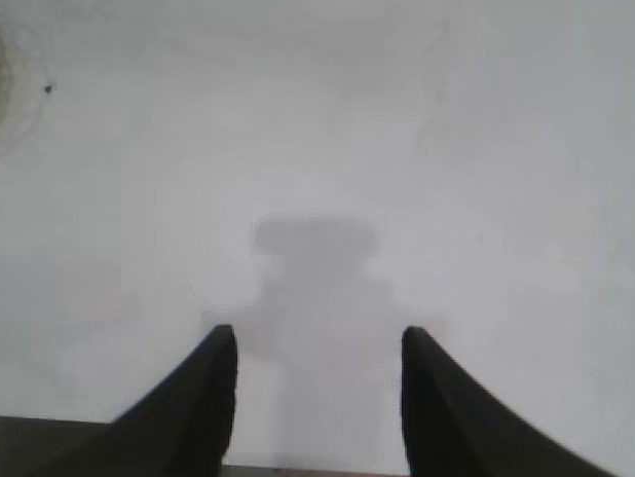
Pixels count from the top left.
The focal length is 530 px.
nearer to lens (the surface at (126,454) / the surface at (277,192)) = The surface at (126,454).
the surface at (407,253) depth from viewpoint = 39 cm.
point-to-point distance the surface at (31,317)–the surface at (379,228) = 25 cm.
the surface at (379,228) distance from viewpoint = 38 cm.
